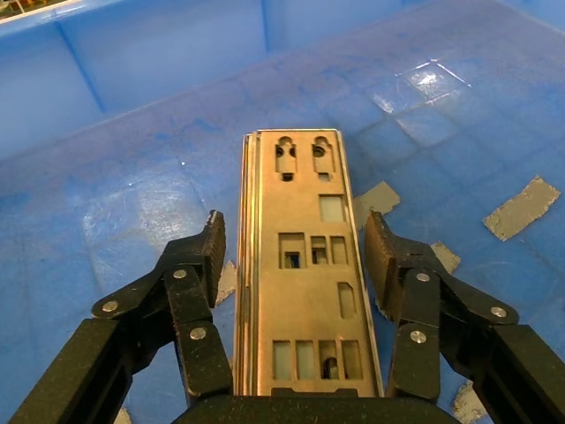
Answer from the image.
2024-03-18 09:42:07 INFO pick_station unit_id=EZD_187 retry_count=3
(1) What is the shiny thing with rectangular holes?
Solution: It is a flat metal part, like a panel or casing, with cut-out openings.
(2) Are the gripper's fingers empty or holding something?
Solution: They are on either side of a metal part, apparently holding it.
(3) Distance of the tray floor at (33, 220) from the lens in cm?
Solution: 25.6 centimeters
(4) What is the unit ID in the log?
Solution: EZD_187
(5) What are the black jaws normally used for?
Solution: Gripping and picking up objects
